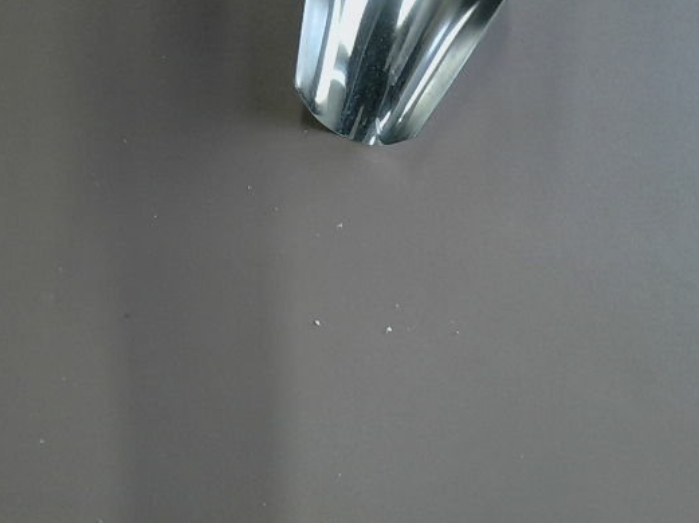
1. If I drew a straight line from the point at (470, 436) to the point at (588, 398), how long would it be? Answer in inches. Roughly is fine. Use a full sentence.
A string stretched from the point at (470, 436) to the point at (588, 398) would measure 3 in.
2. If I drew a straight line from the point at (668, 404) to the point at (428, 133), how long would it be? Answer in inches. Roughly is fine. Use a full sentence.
A string stretched from the point at (668, 404) to the point at (428, 133) would measure 8 in.
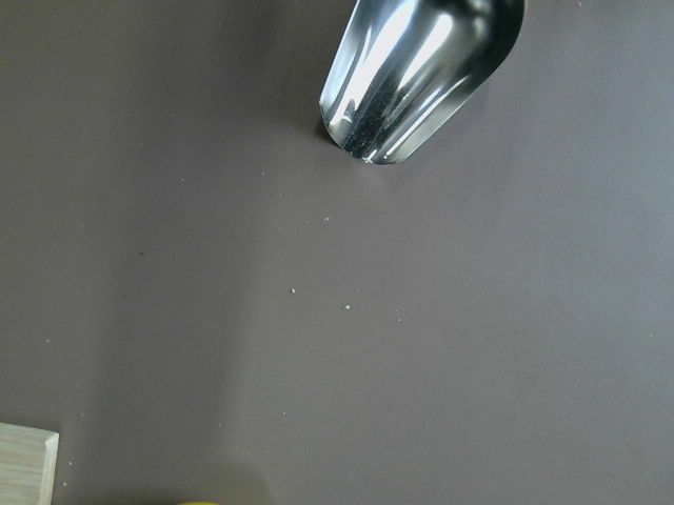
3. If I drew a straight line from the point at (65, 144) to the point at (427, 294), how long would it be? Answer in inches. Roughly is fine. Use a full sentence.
A string stretched from the point at (65, 144) to the point at (427, 294) would measure 11 in.
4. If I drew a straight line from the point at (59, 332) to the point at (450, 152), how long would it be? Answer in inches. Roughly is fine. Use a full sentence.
A string stretched from the point at (59, 332) to the point at (450, 152) would measure 12 in.
